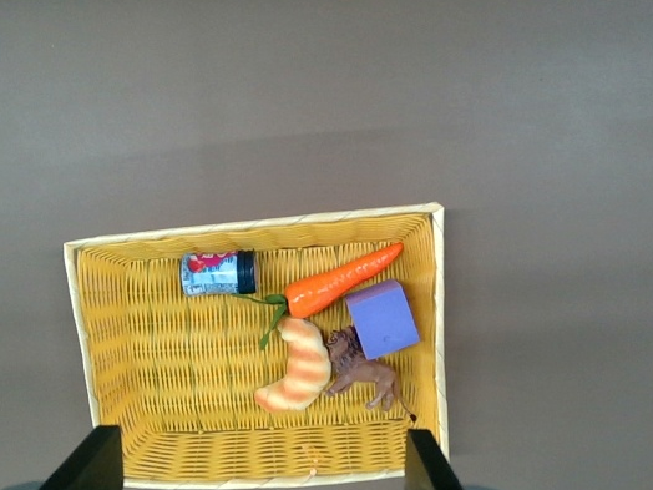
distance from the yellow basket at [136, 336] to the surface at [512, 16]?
0.55 m
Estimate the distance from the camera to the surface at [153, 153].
0.54 m
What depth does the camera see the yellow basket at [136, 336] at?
0.55 m
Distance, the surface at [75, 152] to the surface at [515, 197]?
0.50 m
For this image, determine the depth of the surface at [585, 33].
0.53 m
